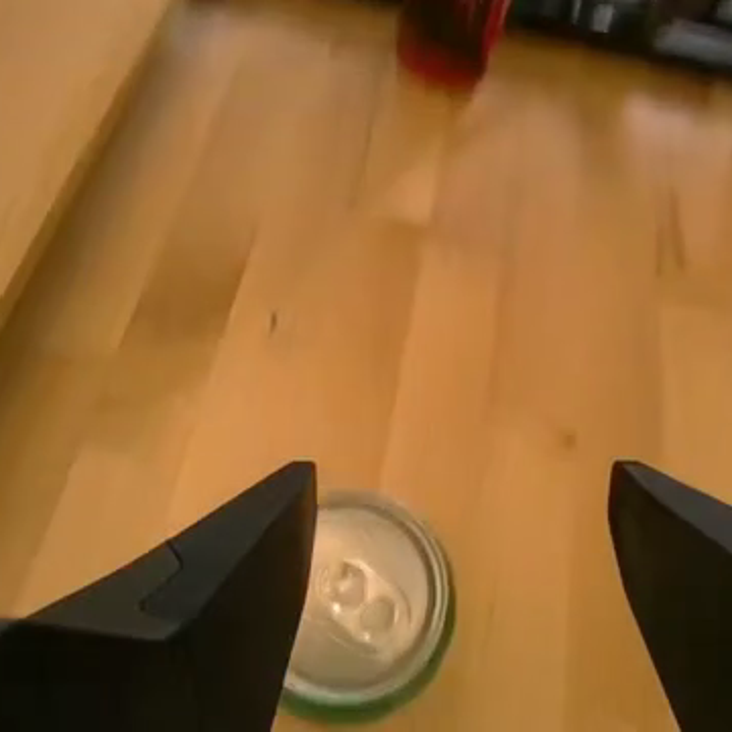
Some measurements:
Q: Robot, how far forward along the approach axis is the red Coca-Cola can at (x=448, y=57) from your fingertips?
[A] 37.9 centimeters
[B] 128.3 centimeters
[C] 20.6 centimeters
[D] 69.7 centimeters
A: [A]
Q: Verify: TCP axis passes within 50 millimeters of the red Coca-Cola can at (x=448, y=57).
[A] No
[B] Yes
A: [A]
